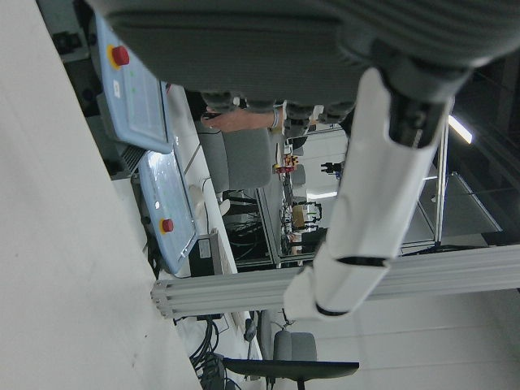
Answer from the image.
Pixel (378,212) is 13.1 inches above the work surface.
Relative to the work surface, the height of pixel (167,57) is 10.8 inches.
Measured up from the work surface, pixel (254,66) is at 11.7 inches.
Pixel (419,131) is 13.4 inches above the work surface.
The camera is 12.3 inches above the work surface.
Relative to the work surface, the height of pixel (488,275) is 20.6 inches.
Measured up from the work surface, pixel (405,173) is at 13.3 inches.
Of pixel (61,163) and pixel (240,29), pixel (61,163) is lower.
